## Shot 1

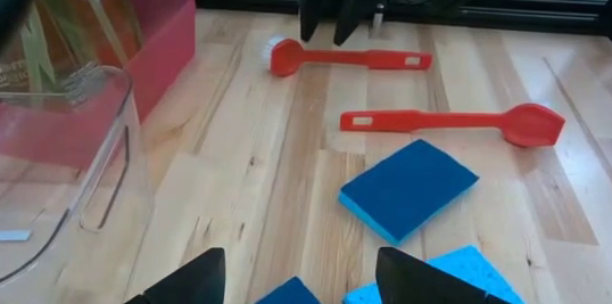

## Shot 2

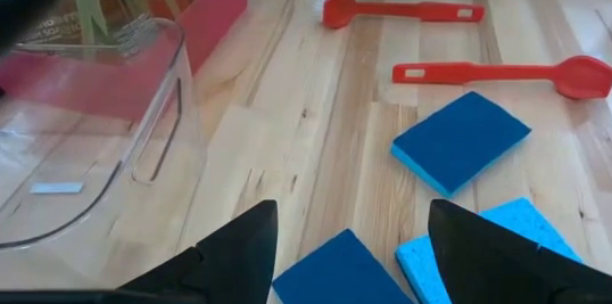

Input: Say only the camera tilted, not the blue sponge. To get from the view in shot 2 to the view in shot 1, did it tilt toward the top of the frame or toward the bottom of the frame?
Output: toward the top of the frame
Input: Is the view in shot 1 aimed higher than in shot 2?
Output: yes
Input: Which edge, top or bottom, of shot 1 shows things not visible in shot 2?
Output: top
